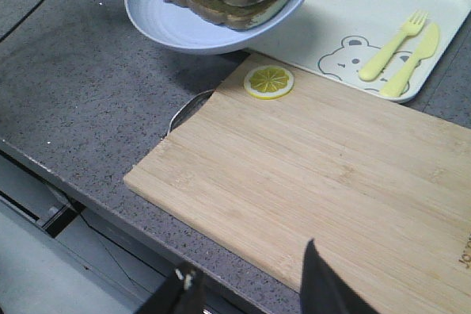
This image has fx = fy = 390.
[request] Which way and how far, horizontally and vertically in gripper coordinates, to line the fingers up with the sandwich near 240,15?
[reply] 8 millimeters to the left and 91 millimeters up.
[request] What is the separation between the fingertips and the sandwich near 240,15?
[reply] Around 409 millimeters.
